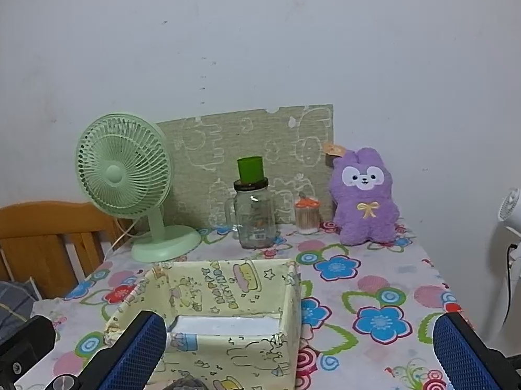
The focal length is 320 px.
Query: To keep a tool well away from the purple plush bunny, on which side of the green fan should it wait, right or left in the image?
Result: left
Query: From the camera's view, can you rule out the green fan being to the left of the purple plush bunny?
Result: no
